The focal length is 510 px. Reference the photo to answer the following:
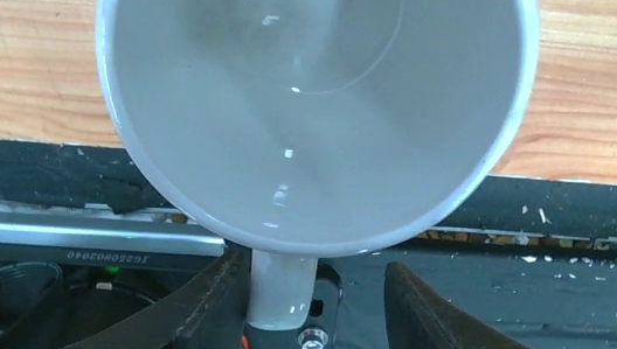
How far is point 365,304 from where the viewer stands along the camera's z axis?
0.233 m

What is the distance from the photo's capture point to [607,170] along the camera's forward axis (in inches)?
7.75

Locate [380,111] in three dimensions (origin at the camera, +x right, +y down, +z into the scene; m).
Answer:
(0.021, -0.018, 0.149)

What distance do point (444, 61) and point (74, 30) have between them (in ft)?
0.407

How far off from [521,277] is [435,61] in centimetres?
13.9

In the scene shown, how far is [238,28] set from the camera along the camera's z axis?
0.162 m

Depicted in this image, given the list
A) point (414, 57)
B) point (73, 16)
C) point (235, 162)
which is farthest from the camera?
point (73, 16)

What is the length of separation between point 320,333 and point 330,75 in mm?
124

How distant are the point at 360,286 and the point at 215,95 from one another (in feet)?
0.413

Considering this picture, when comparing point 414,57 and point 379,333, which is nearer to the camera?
point 414,57

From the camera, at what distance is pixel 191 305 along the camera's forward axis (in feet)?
0.333

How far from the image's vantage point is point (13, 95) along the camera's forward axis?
0.184 meters

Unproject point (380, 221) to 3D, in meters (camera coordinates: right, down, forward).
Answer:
(0.016, 0.010, 0.109)

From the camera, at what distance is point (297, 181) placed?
127mm

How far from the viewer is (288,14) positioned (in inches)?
6.52

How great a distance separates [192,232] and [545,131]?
0.149 m

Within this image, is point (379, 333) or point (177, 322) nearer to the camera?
point (177, 322)

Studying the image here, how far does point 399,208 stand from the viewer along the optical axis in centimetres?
11.0

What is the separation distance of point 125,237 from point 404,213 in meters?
0.149

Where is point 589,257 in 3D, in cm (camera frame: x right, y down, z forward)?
(12.7, 3.7, 22.2)

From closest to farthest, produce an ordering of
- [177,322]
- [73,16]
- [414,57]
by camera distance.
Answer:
[177,322] → [414,57] → [73,16]

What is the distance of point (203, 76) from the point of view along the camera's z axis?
0.447ft

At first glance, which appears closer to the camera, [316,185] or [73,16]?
[316,185]
